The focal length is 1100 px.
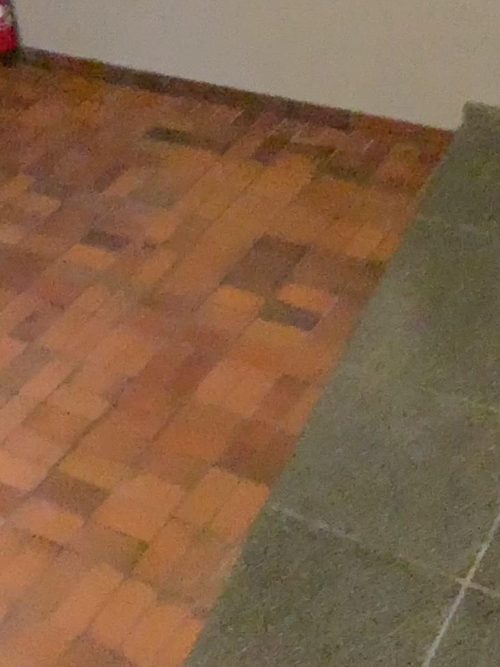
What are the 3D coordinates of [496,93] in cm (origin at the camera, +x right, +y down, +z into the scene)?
(88, -86, 391)

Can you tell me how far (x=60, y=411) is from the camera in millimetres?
3252

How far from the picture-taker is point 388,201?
396 cm

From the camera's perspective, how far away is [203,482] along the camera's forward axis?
2.98 meters

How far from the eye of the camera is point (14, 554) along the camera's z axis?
2.85m

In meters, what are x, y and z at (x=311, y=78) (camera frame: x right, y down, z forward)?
(0.24, -1.00, 4.27)

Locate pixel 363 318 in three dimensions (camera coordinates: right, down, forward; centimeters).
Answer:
(33, -4, 321)

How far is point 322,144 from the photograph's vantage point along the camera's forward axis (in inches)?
167

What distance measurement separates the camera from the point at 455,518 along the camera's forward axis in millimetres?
2613

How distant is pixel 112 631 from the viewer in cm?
265

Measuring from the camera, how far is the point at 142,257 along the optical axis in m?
3.80

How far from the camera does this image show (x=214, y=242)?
383 centimetres

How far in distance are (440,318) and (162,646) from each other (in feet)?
4.01
